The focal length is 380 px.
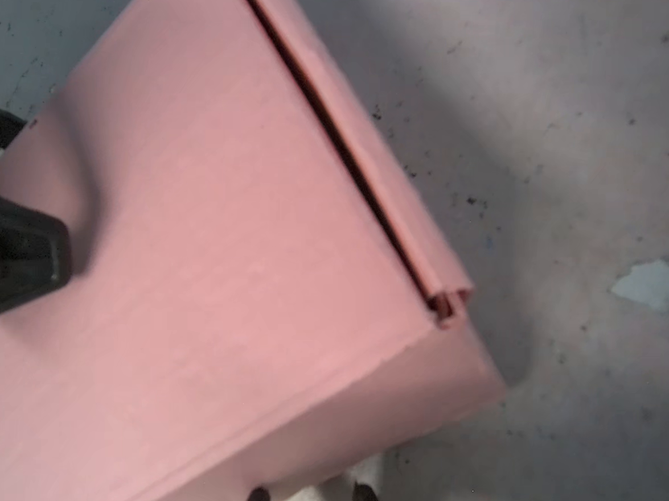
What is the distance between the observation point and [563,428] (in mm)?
89

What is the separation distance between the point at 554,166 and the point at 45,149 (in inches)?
5.22

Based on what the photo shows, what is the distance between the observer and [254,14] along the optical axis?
8.6cm

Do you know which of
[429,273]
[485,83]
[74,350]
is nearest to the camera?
[429,273]

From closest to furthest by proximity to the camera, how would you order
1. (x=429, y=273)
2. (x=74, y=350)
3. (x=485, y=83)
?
1. (x=429, y=273)
2. (x=74, y=350)
3. (x=485, y=83)

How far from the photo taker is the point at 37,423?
87 millimetres

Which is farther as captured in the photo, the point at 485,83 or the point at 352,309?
the point at 485,83

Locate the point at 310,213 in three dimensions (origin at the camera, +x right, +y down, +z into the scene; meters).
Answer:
(-0.005, -0.006, 0.071)

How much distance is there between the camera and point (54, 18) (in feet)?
0.598

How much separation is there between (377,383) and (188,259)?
0.146 ft

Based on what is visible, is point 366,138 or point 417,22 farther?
point 417,22

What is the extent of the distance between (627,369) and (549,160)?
0.048m

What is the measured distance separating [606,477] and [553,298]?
3.8cm

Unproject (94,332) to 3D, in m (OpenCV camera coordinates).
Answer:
(-0.056, 0.018, 0.085)

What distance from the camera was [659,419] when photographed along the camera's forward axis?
0.277 ft

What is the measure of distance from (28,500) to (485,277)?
0.124 m

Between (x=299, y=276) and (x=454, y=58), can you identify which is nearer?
(x=299, y=276)

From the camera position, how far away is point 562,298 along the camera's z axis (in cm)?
9.4

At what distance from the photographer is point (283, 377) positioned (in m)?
0.067

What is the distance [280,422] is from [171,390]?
25 millimetres

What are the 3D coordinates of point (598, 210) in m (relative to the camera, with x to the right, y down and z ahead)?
(0.060, -0.008, 0.095)

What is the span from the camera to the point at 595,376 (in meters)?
0.089

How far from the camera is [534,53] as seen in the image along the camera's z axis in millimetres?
106
